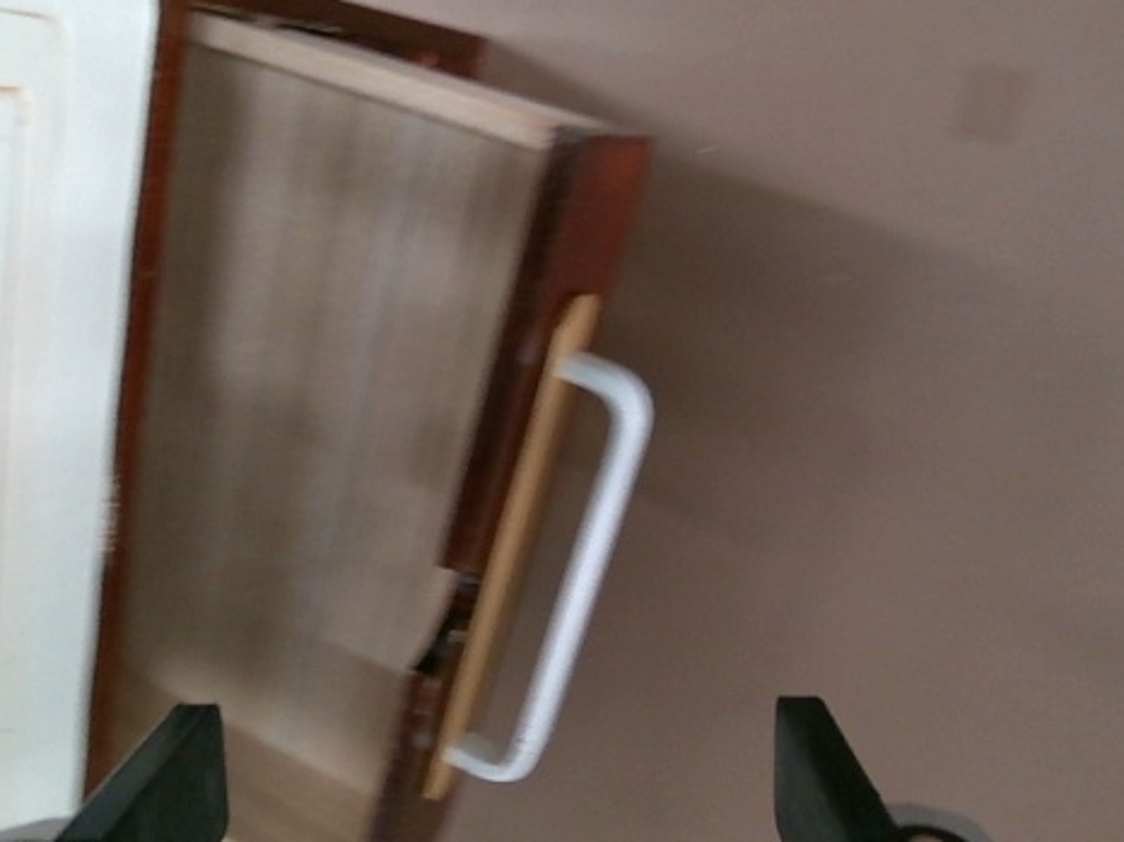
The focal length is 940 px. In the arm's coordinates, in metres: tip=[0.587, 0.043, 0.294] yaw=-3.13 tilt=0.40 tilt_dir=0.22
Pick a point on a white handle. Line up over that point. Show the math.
White handle: at (606, 379)
Spot straight below the gripper: (781, 336)
Offset right in the picture ~ -0.032 m
Offset up in the picture ~ 0.013 m (measured parallel to the ground, though from here the point appears below the landing spot)
Picture right, in the arm's axes = (cos(yaw), sin(yaw)) = (cos(-3.13), sin(-3.13)) = (-1.000, -0.012)
Picture up, in the arm's axes = (-sin(yaw), cos(yaw)) = (0.012, -1.000)
Move = offset right * picture right + offset up * picture up = -0.032 * (-1.000, -0.012) + 0.013 * (0.012, -1.000) = (0.032, -0.013) m
Target = tip + move = (0.587, 0.043) + (0.032, -0.013) = (0.619, 0.030) m
Length of the move = sqrt(0.032**2 + (-0.013)**2) = 0.035 m
Lined up to begin with (within 0.02 m)? 0.035 >= 0.02, so no
